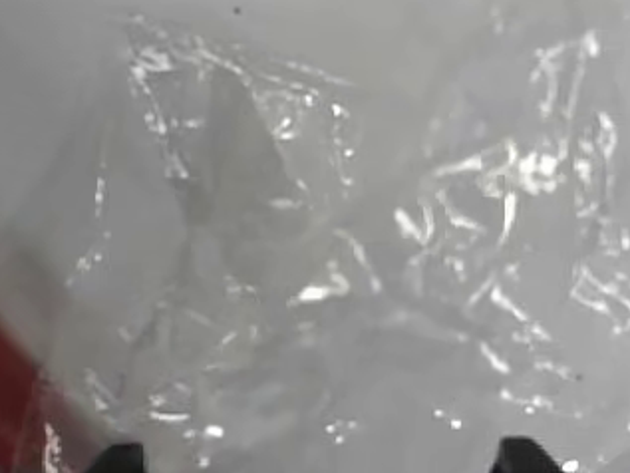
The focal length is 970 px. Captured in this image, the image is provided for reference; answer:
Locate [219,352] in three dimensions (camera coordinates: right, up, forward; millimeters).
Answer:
(-16, -20, 165)

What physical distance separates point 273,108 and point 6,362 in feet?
0.18

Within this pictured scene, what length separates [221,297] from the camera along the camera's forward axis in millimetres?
163

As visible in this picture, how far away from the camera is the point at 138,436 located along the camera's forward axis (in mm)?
164

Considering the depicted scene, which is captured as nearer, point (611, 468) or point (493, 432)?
point (493, 432)

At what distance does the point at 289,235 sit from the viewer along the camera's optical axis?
0.16 m

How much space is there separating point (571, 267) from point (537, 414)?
32 mm

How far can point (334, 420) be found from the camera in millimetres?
177

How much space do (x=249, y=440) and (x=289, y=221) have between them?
0.04 meters

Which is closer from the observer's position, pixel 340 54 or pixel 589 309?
pixel 340 54

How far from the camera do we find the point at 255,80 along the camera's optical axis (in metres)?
0.15

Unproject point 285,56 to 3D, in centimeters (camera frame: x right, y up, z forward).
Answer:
(-0.5, 2.8, 15.5)

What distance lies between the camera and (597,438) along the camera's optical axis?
8.42 inches

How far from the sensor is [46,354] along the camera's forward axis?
0.15 meters

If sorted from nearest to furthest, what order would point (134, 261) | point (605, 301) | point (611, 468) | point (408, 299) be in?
point (134, 261)
point (408, 299)
point (605, 301)
point (611, 468)

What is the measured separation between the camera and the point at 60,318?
154 millimetres

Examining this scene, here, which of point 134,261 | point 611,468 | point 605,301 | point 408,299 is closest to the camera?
point 134,261

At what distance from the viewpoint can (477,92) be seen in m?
0.17

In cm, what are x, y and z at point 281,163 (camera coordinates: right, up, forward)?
(-0.6, 1.2, 16.0)

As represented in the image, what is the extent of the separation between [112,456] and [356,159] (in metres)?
0.07

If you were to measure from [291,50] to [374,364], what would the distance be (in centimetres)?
5.9

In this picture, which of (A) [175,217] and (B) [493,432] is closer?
(A) [175,217]

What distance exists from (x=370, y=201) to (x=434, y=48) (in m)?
0.03
